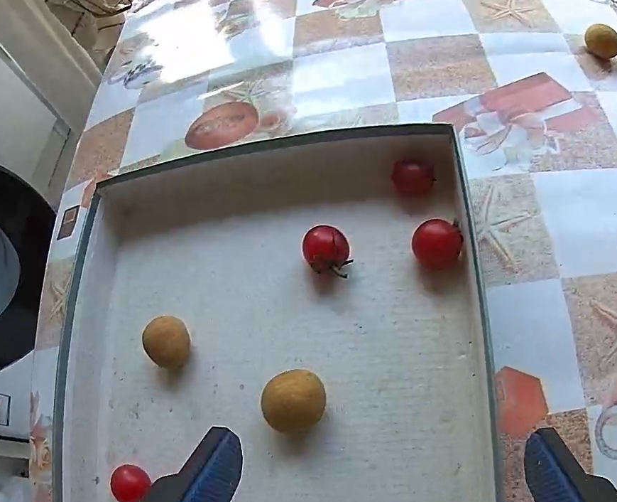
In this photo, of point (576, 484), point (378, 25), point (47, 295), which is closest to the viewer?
point (576, 484)

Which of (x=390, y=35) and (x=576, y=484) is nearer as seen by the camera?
(x=576, y=484)

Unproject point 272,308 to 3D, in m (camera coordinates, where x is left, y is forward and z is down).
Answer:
(0.018, 0.216, 0.028)

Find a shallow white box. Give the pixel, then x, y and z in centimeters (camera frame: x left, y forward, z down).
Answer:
(449, 328), at (-6.4, 19.0, 3.5)

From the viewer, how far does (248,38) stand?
331 millimetres

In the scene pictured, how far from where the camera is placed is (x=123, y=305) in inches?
9.65

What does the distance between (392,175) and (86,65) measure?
39.80 inches

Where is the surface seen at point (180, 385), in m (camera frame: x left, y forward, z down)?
(0.067, 0.211, 0.066)

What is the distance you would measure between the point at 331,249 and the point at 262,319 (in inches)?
1.95

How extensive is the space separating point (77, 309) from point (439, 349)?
0.636 feet

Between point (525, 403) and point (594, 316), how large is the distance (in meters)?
0.056

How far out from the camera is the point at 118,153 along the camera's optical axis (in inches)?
12.22

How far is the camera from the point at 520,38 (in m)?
0.264

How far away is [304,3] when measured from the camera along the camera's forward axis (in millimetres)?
337

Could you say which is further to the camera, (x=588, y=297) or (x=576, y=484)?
(x=588, y=297)

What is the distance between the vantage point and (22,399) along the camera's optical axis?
804 millimetres

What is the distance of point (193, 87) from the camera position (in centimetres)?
31.8

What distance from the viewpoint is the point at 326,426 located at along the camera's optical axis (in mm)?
184
